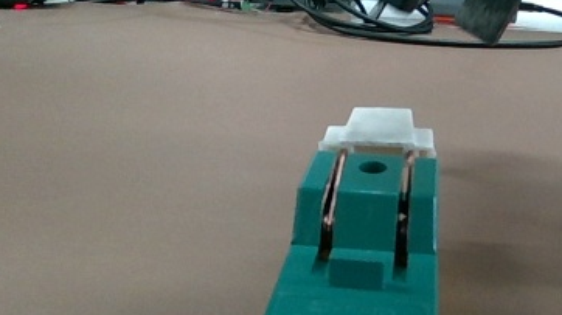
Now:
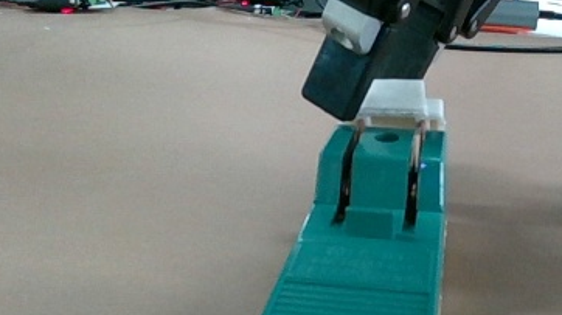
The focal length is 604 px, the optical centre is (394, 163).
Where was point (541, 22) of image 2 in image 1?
[520, 14]
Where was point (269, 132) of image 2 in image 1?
[239, 144]
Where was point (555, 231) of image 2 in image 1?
[551, 255]
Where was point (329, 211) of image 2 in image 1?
[310, 255]
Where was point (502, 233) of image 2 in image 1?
[495, 258]
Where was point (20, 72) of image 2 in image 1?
out of view
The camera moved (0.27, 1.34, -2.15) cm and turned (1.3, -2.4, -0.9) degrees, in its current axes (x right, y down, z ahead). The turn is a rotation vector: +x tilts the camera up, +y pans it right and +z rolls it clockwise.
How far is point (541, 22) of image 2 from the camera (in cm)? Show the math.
In image 1: (520, 14)
Lens distortion: small
Without the rotation = (520, 14) rotated by (-1.3, 2.4, 0.9) degrees = (548, 29)
Parallax in x = 548 − 541 = 7 px, too small to triangulate
Depth by eye ≈ 67.8 cm
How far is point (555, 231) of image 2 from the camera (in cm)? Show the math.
In image 1: (551, 255)
Lens distortion: small
Without the rotation = (551, 255) rotated by (-1.3, 2.4, 0.9) degrees = (577, 273)
Parallax in y = 273 − 231 = 42 px
Pixels from centre = 273 − 163 = 110 px
Depth = (focal length × move down − pixels from centre × move ahead) ÷ parallax = (604 × 1.34 − 110 × (-2.15)) ÷ 42 = (809.36 − (-236.5)) ÷ 42 = 1045.86 ÷ 42 = 24.9 cm
